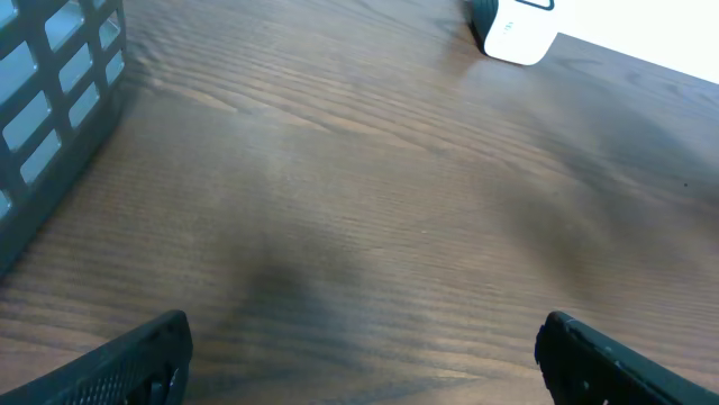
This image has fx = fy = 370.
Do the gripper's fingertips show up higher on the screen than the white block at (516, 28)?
No.
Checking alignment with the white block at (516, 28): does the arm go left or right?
Right.
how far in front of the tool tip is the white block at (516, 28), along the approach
40.3 centimetres.
